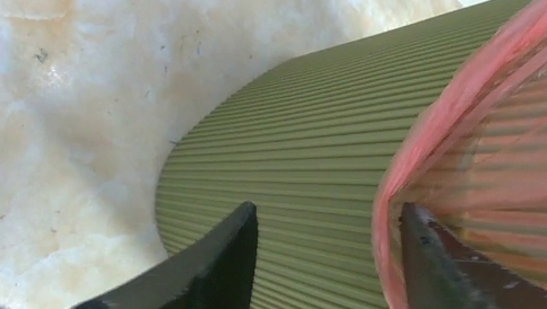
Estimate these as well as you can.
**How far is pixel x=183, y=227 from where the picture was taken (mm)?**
About 265 millimeters.

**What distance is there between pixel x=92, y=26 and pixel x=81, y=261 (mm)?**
About 123 millimeters.

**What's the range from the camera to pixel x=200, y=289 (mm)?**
About 87 millimeters.

